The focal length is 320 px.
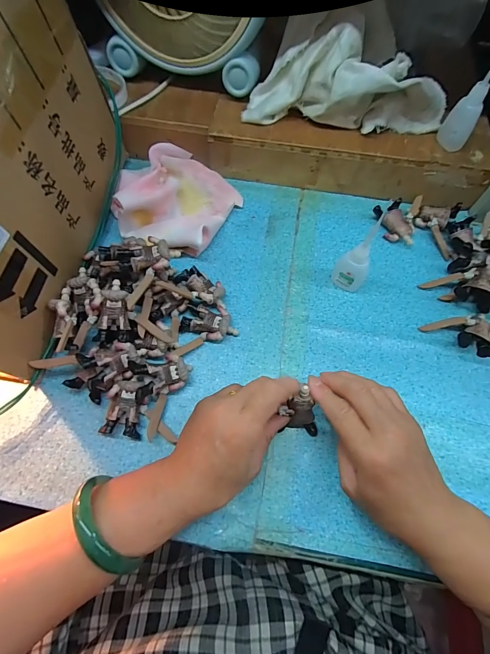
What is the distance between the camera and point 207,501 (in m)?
0.246

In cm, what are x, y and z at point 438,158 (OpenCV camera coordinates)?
(22.6, -19.7, 37.7)

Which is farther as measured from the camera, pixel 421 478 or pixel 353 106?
pixel 353 106

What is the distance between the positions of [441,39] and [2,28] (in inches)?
17.21

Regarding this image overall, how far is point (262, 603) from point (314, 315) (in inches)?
11.09

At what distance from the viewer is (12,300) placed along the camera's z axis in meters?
0.274

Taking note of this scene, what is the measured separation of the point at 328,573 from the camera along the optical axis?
31.5 cm

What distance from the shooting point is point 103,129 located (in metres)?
0.372

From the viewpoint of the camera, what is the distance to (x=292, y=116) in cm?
40.3

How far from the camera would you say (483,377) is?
0.337 metres

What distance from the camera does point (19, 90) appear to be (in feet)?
0.822

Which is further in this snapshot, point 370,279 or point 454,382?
point 370,279

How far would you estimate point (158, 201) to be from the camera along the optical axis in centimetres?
37.1

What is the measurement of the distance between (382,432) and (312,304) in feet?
0.543

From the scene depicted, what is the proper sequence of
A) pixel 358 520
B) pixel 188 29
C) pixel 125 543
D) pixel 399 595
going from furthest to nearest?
pixel 188 29, pixel 399 595, pixel 358 520, pixel 125 543

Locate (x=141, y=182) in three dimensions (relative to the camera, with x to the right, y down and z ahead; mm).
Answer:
(-119, -167, 370)

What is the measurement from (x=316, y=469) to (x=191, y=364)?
15.8cm

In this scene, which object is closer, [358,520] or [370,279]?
[358,520]

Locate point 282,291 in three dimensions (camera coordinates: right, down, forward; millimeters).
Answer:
(43, -41, 372)

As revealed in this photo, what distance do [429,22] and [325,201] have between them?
21.1 centimetres

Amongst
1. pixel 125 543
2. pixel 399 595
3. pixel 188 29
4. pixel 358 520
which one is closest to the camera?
pixel 125 543

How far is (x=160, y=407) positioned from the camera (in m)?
0.308

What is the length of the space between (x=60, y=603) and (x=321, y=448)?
22.6cm
